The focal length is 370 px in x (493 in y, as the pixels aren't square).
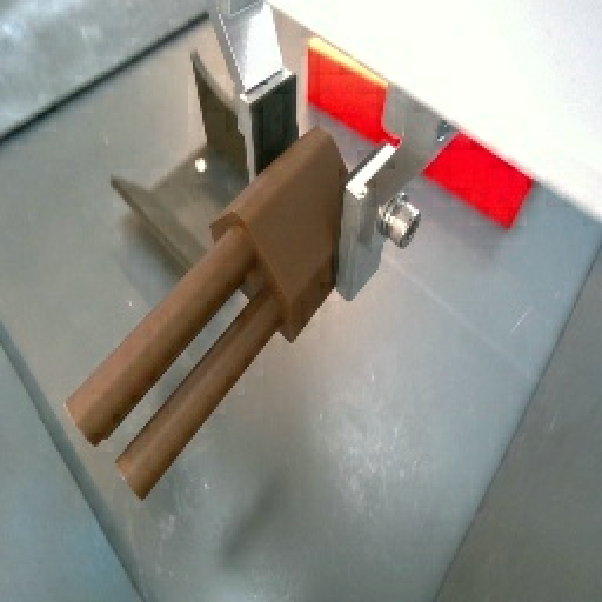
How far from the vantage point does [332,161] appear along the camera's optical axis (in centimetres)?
12.4

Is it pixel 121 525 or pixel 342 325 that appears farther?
pixel 342 325

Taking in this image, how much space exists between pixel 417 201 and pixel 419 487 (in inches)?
7.66

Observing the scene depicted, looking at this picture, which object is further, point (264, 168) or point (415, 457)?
point (415, 457)

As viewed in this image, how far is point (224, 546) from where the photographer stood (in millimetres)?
218

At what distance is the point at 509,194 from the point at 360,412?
190 millimetres

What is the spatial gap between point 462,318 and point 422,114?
0.715 ft

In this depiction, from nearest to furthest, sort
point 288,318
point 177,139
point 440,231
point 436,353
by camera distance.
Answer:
point 288,318, point 436,353, point 440,231, point 177,139

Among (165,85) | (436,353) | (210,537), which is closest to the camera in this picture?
(210,537)

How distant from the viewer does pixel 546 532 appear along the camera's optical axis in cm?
18.6

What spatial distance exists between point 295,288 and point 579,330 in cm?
24.7

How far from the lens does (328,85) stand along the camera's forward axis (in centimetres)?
37.7

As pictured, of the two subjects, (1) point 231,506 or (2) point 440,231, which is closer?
(1) point 231,506

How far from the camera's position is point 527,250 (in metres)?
0.31

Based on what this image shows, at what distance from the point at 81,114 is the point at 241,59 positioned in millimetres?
376

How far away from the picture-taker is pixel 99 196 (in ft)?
1.15

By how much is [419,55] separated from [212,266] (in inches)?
2.78

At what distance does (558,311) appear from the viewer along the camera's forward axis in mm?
284

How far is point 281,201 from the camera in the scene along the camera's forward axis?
116 mm

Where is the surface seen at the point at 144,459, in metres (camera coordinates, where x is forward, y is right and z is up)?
(0.108, -0.044, -0.035)

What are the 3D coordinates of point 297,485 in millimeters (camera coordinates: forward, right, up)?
(233, 2, -88)

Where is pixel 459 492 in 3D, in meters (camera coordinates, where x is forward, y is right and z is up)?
(0.228, 0.104, -0.090)

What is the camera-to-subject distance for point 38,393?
0.864ft
